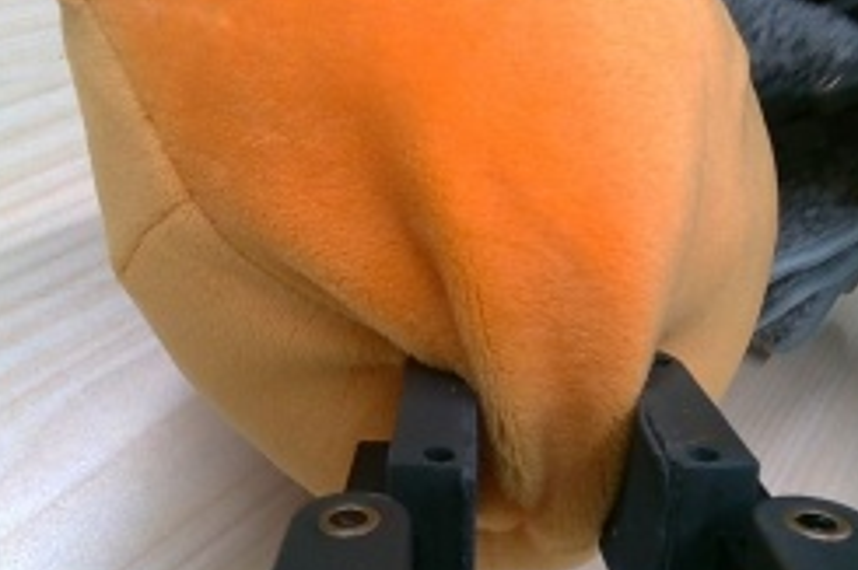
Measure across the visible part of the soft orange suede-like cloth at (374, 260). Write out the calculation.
Actual span ≈ 10.0 cm
Endpoints: (113, 260), (768, 260)
Apparent span = 768 - 113 = 655 px
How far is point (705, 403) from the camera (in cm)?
8.9
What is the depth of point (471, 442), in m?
0.079
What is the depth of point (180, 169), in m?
0.086
